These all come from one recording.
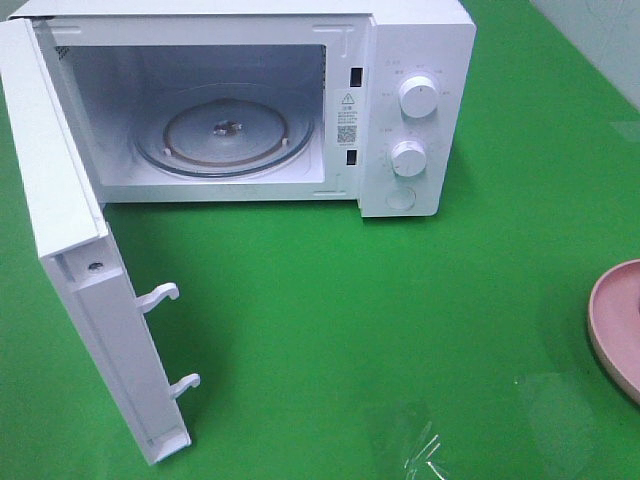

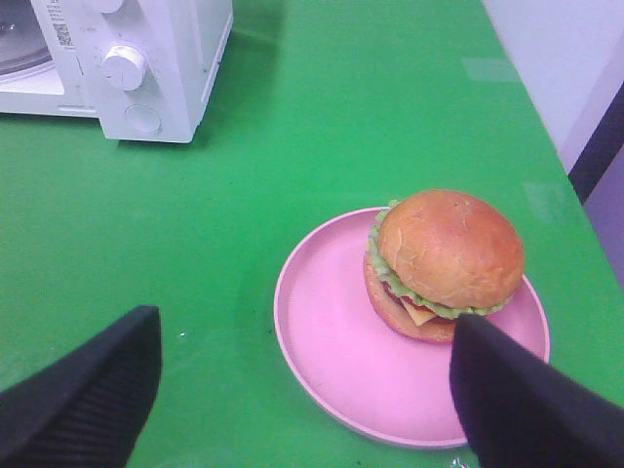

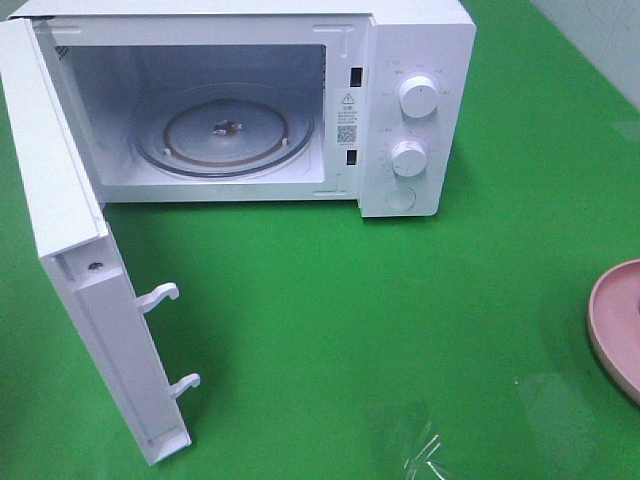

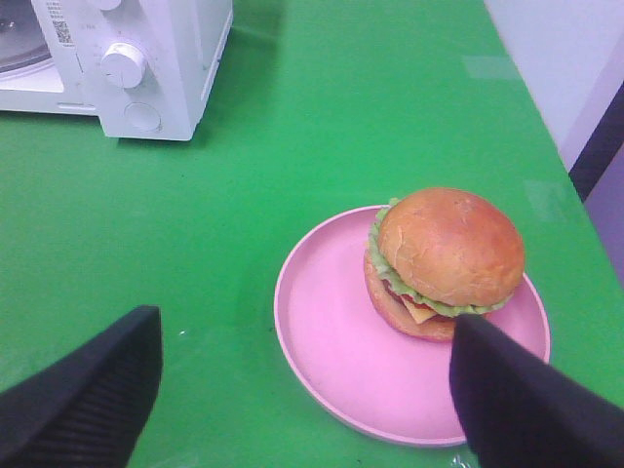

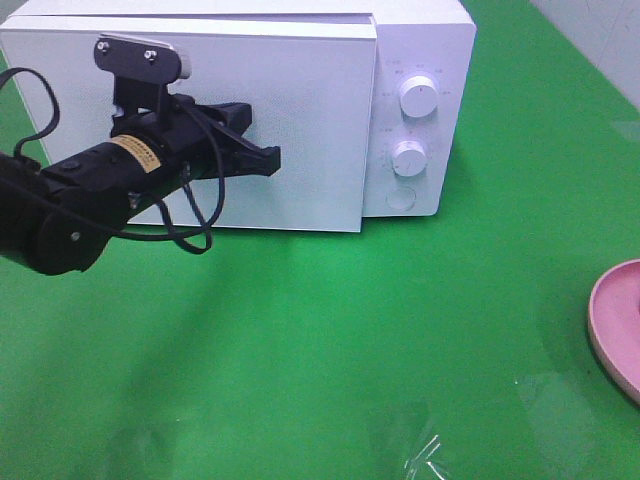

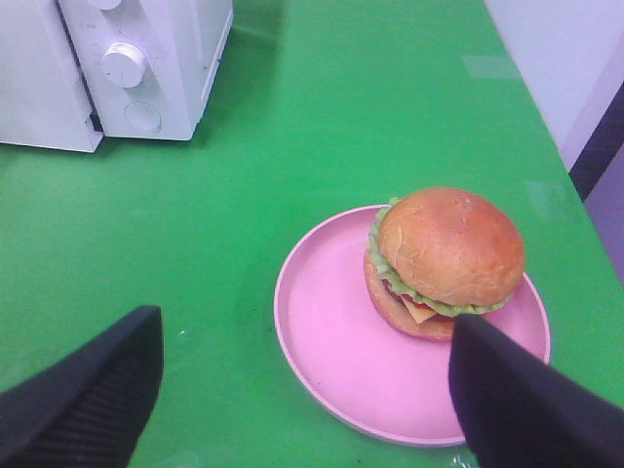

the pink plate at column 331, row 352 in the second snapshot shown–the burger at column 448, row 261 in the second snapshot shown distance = 11.4 cm.
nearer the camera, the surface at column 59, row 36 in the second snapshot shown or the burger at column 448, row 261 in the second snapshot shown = The burger at column 448, row 261 in the second snapshot shown.
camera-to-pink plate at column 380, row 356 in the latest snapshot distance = 37.0 cm.
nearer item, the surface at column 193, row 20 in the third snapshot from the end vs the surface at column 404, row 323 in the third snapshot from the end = The surface at column 404, row 323 in the third snapshot from the end.
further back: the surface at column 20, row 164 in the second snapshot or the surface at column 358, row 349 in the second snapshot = The surface at column 20, row 164 in the second snapshot.
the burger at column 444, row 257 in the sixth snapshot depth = 32.7 cm.
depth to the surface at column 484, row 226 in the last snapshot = 33.5 cm.
